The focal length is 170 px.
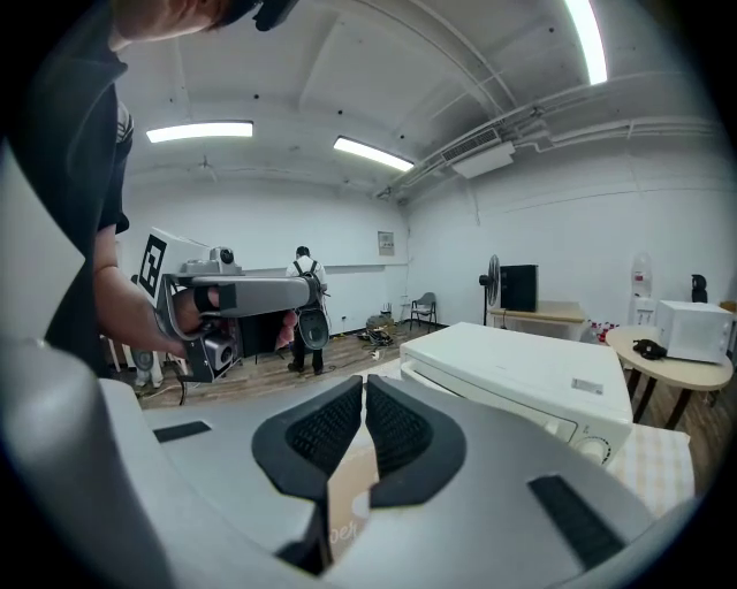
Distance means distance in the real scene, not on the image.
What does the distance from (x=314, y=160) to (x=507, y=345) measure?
3445 mm

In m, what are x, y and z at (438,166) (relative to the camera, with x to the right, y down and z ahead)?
(1.153, -2.133, 2.440)

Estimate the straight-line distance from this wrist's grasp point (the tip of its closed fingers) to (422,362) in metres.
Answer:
0.268

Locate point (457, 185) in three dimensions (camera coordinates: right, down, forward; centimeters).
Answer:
(169.4, -206.2, 283.2)

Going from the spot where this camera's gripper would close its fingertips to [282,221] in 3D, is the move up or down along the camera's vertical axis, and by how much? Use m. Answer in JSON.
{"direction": "up", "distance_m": 1.325}

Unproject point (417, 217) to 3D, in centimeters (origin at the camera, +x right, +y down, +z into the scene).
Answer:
(111.0, -173.9, 378.0)

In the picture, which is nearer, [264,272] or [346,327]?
[264,272]

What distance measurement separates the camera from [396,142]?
7.429 ft

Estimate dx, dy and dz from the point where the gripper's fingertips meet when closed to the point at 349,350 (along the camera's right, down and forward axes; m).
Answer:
(-0.327, 0.909, 2.717)

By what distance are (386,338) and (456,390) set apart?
9.385ft

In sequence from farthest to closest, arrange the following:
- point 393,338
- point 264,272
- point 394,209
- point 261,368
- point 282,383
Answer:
point 394,209 → point 393,338 → point 264,272 → point 261,368 → point 282,383

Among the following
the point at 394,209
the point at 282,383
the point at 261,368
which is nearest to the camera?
the point at 282,383

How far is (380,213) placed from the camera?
12.243ft

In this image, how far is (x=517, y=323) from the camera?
2.234 meters

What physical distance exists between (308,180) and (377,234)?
1.793 meters

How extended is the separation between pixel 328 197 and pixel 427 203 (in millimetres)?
2112

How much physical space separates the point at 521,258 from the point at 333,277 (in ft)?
10.770

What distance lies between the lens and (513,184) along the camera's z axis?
2023mm

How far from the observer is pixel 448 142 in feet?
7.253

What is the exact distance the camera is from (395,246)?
157.33 inches

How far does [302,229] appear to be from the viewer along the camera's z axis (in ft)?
9.727

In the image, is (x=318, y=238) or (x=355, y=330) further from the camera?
(x=355, y=330)

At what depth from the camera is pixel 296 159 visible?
236.6 cm

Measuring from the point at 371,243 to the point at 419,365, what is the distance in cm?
355.6

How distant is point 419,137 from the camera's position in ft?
7.078

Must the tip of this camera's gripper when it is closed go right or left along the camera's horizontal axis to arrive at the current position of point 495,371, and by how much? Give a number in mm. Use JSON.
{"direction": "right", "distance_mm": 204}

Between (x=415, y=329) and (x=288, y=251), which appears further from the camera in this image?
(x=415, y=329)
